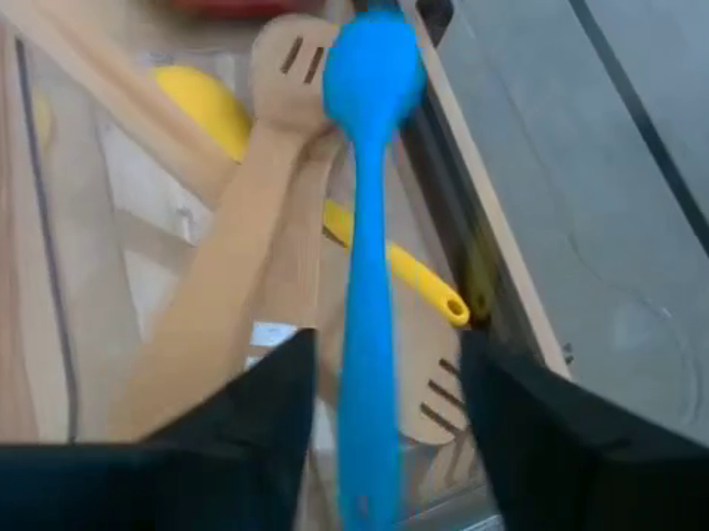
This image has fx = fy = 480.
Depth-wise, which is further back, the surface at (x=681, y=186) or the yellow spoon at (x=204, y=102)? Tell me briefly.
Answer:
The surface at (x=681, y=186), it's more distant.
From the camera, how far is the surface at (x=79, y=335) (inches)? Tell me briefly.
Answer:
7.9 inches from the camera.
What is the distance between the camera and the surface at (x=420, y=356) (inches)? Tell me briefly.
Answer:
Looks like 8.6 inches.
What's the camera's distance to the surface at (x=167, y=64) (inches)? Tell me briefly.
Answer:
I'd estimate 10.0 inches.
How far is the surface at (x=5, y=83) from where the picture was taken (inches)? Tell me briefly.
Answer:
Somewhere near 9.2 inches.
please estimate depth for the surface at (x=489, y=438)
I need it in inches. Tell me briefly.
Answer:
3.4 inches or so.
